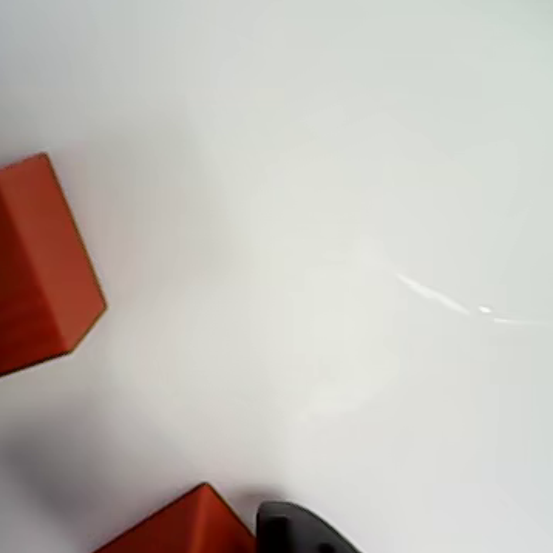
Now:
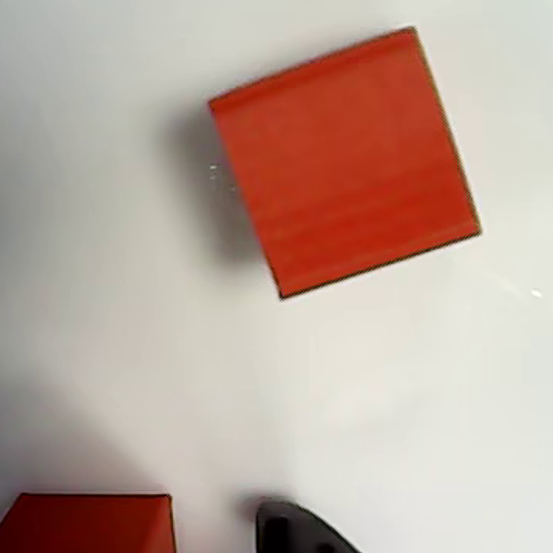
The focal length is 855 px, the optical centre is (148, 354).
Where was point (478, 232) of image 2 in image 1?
[63, 350]
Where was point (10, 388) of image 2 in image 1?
out of view
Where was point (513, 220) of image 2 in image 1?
[156, 323]
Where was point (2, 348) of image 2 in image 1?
out of view
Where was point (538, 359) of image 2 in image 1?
[194, 455]
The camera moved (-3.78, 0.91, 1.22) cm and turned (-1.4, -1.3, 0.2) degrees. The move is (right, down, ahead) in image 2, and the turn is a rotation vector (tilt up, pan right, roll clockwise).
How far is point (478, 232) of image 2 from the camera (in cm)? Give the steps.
Same point in image 1: (63, 350)
Lens distortion: too large to triangulate
Depth ~ 7.4 cm
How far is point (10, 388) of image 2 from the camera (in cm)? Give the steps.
Same point in image 1: out of view, so can't triangulate
Depth ~ 10.4 cm
